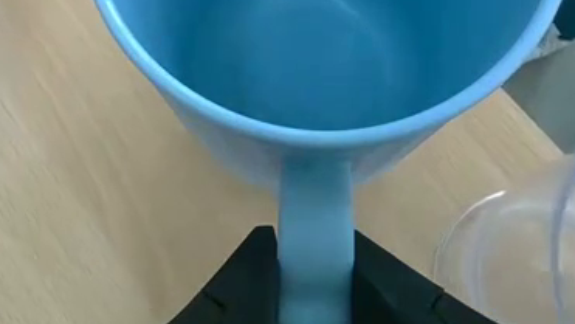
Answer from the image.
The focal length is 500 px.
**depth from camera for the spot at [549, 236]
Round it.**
17 cm.

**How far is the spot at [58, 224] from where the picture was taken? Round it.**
18 cm.

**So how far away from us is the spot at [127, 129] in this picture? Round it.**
19 cm.

